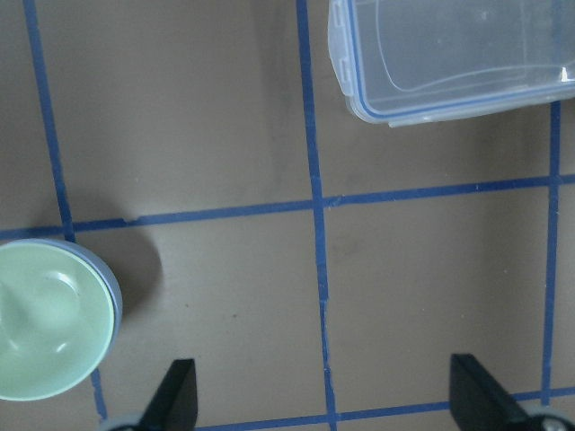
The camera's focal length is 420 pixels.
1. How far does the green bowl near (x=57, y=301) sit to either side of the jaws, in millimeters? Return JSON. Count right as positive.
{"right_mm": -245}
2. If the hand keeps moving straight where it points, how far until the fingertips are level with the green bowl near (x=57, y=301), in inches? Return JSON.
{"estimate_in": 9.9}
